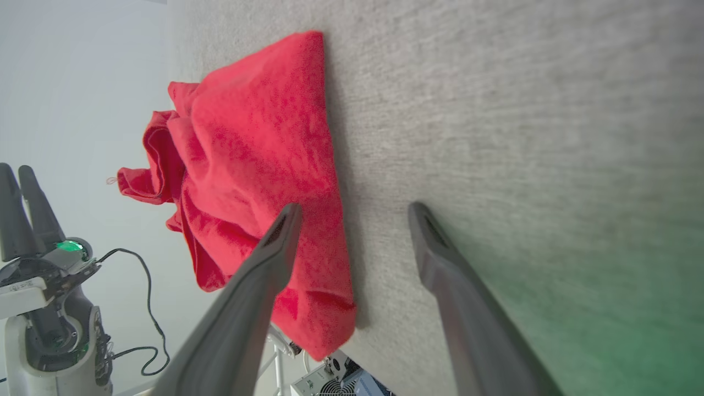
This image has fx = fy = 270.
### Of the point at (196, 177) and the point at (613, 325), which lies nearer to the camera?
point at (613, 325)

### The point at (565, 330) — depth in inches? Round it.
3

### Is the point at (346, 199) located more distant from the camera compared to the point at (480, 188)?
Yes.

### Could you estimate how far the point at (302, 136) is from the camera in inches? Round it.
5

